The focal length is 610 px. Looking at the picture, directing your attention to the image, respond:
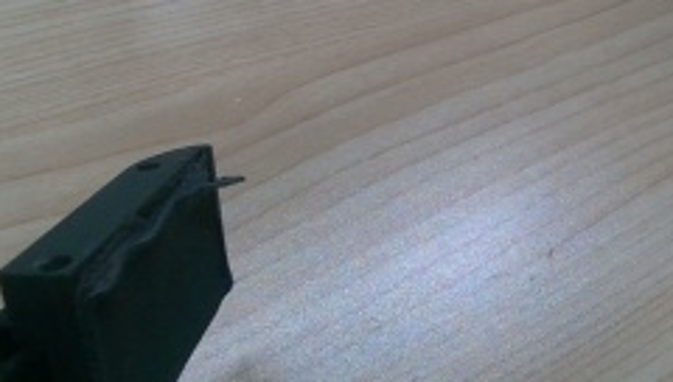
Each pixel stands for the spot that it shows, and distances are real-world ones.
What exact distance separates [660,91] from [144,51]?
158 millimetres

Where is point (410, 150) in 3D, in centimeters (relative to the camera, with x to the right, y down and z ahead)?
(2.1, -1.1, 16.6)

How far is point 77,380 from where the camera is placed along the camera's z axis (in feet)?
0.232

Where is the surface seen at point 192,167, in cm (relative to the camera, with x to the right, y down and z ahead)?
(-2.1, -0.4, 9.6)

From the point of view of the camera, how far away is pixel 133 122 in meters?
0.165

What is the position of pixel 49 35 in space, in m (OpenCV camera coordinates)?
(-0.077, -0.043, 0.179)

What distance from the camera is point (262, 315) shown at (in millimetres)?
139

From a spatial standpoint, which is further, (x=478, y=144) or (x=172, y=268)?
(x=478, y=144)

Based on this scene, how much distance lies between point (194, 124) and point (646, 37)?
0.497ft

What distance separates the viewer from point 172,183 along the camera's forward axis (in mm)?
91

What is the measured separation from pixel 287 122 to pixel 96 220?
0.305ft

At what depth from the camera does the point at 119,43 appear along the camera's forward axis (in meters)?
0.180

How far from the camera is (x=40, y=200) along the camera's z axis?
5.98 inches

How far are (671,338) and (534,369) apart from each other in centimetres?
3.8

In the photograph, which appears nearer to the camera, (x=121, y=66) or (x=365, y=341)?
(x=365, y=341)

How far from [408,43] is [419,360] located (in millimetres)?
99

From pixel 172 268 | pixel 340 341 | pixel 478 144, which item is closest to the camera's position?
pixel 172 268

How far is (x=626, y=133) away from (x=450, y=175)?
6.0 cm

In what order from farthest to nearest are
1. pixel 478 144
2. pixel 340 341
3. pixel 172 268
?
pixel 478 144 > pixel 340 341 > pixel 172 268

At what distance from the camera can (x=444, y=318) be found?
0.140 m

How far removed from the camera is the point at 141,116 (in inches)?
6.55

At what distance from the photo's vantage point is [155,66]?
176mm

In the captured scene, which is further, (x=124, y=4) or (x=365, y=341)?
(x=124, y=4)
